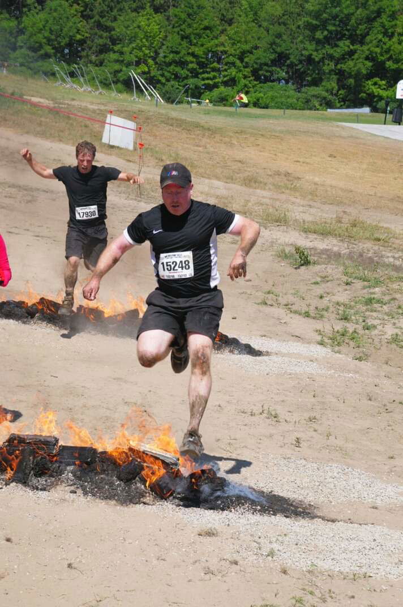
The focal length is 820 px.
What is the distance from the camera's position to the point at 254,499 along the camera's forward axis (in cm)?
580

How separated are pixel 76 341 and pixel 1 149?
56.1ft

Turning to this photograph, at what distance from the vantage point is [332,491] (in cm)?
622

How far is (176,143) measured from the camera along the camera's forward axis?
3303cm

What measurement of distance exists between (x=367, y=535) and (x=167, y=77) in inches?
2714

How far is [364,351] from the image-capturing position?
1127cm

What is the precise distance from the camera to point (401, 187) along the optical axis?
1193 inches

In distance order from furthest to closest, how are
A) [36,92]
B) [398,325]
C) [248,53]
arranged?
1. [248,53]
2. [36,92]
3. [398,325]

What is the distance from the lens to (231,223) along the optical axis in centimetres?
612

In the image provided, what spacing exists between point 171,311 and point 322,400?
308 cm

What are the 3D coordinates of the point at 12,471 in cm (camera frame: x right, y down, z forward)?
(-131, 116, 564)

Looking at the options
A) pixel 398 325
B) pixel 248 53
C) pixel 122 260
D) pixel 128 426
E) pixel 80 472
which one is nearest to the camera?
pixel 80 472

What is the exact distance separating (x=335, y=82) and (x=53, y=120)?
145ft

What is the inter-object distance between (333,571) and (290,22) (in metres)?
78.8

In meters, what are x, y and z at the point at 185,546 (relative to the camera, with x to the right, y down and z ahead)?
(-0.09, 1.45, 4.89)

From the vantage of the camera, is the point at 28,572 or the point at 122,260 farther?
the point at 122,260

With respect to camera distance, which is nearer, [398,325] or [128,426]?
[128,426]

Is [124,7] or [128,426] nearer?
[128,426]

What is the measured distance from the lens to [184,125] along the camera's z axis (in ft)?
123

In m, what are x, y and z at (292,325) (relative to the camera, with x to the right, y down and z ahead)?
(1.39, 0.34, 12.41)

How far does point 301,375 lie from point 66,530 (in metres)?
4.89

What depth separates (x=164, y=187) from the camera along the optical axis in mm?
5871

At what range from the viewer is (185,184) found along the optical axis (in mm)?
5902
